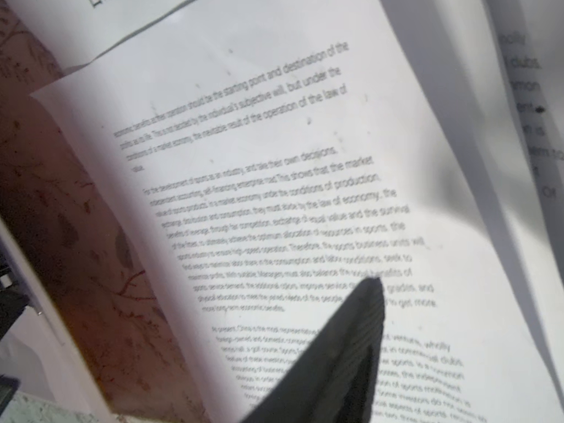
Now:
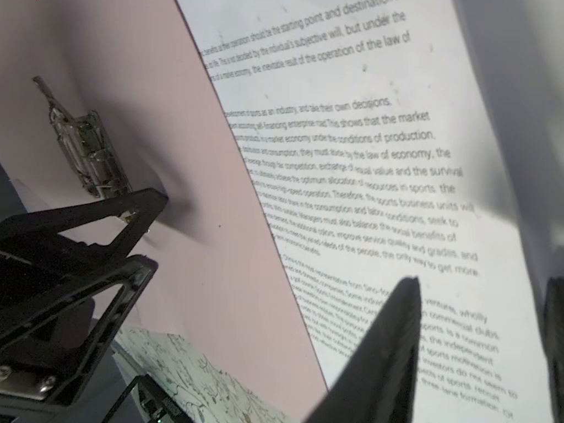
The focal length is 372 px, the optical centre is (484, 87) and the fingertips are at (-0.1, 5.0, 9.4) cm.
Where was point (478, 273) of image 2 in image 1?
[436, 304]
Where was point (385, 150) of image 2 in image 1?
[337, 196]
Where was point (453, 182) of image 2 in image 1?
[402, 219]
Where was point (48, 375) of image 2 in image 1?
out of view
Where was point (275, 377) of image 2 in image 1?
out of view
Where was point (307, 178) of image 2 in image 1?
[263, 235]
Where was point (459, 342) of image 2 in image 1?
[429, 373]
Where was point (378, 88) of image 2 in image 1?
[323, 138]
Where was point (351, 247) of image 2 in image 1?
[315, 296]
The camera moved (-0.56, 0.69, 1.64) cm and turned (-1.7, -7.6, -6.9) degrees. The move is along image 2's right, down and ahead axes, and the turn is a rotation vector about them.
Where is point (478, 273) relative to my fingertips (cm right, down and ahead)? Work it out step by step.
Match in image 1: (436, 304)
Lens distortion: small
Without the rotation = (436, 304) rotated by (1.7, 7.6, 6.9) degrees = (462, 283)
Shift in x = 462 - 478 = -16 px
Pixels from centre = 462 - 484 = -22 px
Depth = (focal length * move right - pixels from centre * move ahead) / shift = (372 * (-0.56) - (-22) * 1.64) / (-16) = (-208.32 - (-36.08)) / (-16) = -172.24 / (-16) = 10.8 cm
Right of the camera: about -0.2 cm
Down from the camera: about 5.1 cm
From the fingertips = (right, down, depth) - fingertips = (-0.2, 5.1, 10.8) - (-0.1, 5.0, 9.4) = (-0.1, 0.1, 1.4) cm
Between the fingers? maybe
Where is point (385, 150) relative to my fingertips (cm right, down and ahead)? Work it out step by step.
Match in image 1: (337, 196)
Lens distortion: small, but non-square pixels can throw off triangulation
Estimated depth: about 12.0 cm
Right of the camera = (x - centre x) * depth / focal length = (385 - 484) * 12.0 / 372 = -3.2 cm
Down from the camera = (y - centre y) * depth / focal length = (150 - 87) * 12.0 / 372 = 2.0 cm
From the fingertips = (right, down, depth) - fingertips = (-3.2, 2.0, 12.0) - (-0.1, 5.0, 9.4) = (-3.1, -3.0, 2.6) cm
Between the fingers? no
